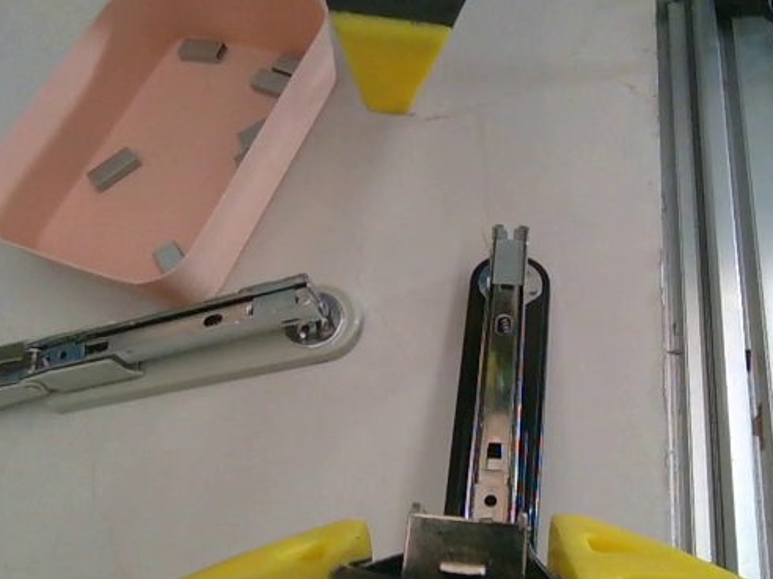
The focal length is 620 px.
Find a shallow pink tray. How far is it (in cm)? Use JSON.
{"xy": [121, 91], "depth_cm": 35.5}
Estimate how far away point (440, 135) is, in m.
0.331
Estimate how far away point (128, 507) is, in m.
0.271
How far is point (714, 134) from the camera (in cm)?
31.2
